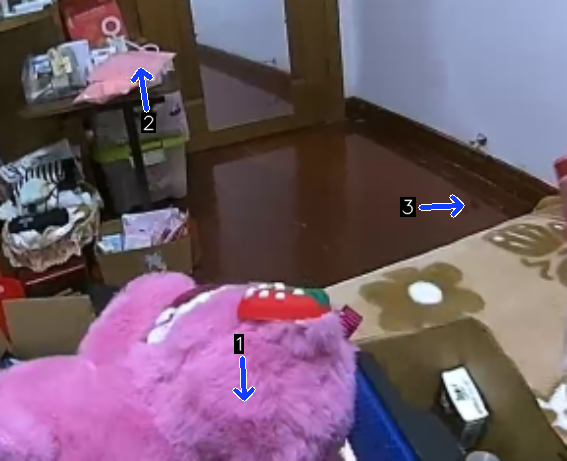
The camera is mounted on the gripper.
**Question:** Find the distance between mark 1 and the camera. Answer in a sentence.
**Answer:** From the viewpoint of this photo, mark 1 is 9.3 centimeters away.

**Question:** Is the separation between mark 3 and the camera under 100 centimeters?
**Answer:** no

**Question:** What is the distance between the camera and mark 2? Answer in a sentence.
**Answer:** From the lens, mark 2 is about 109.7 centimeters away.

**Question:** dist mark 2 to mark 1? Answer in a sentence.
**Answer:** A string stretched from mark 2 to mark 1 would measure 111.9 centimeters.

